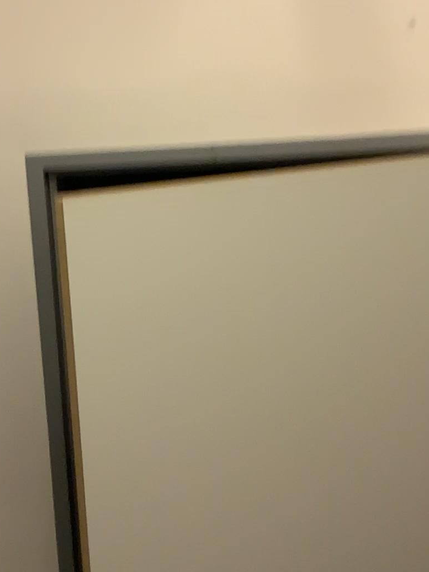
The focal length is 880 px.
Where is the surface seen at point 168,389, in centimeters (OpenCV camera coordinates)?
(-7, 17, 143)

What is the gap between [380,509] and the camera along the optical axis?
66.2 inches

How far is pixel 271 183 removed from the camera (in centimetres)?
143

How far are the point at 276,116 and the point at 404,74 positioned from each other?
25 centimetres

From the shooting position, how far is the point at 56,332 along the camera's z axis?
1616mm

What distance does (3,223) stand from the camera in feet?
5.51

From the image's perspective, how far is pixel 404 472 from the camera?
169 centimetres

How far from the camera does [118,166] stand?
4.50 ft

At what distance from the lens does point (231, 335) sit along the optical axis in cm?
146

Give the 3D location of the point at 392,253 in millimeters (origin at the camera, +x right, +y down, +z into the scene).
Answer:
(315, -60, 1583)

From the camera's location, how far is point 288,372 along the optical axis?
1524 millimetres

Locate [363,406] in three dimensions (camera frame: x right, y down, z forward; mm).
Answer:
(266, 214, 1615)

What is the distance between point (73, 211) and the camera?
1.32 metres

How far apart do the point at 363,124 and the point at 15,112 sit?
0.66 m
